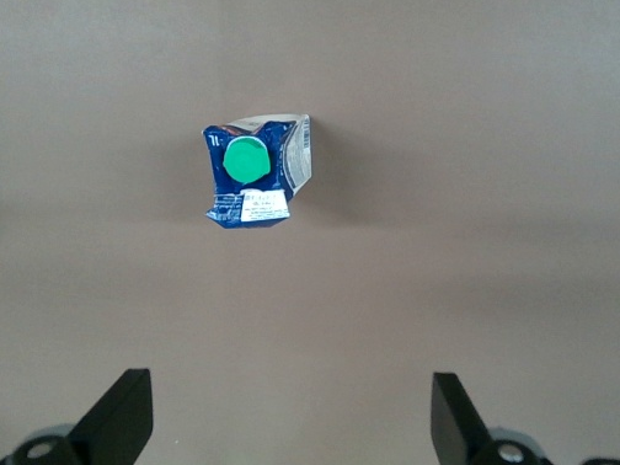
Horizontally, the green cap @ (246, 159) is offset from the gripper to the left.
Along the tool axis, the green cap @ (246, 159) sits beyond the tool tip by 188 mm.
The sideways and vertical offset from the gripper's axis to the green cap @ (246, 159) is 46 mm left and 76 mm up.
